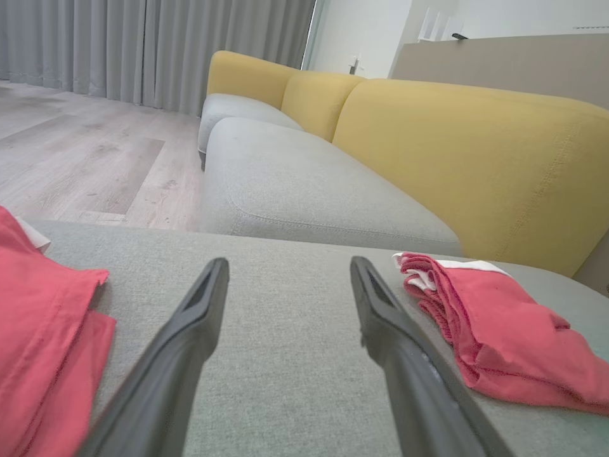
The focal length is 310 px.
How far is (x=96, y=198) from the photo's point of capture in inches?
43.91

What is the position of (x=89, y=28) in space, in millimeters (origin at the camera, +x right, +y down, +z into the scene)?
(-1940, -1819, 2696)

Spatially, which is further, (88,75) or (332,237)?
(88,75)

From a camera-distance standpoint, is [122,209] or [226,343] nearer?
[226,343]

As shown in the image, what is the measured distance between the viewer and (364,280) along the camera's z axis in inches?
3.73

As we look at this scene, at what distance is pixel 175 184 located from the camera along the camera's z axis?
144.1 centimetres

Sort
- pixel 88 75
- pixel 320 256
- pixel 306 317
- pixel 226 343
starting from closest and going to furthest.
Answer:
pixel 226 343
pixel 306 317
pixel 320 256
pixel 88 75

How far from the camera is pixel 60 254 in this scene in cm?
25.5

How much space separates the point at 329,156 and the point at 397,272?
0.699 meters

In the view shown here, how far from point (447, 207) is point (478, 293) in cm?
59.1

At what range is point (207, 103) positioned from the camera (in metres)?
2.077

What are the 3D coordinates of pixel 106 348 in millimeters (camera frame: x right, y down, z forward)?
(-116, 70, 171)

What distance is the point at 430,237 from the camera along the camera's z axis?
2.216ft

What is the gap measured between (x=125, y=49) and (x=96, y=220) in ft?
8.777

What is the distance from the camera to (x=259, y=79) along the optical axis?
8.290ft

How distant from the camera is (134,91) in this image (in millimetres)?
3008

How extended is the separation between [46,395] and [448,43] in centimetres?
170.4

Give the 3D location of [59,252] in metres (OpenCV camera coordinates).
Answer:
(-0.215, 0.021, 0.256)

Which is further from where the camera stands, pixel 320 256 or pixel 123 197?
pixel 123 197

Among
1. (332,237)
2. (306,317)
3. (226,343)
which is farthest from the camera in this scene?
(332,237)

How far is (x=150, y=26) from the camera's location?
2.833 meters

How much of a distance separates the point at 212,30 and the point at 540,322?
355.5cm

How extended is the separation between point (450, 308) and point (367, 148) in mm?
1096
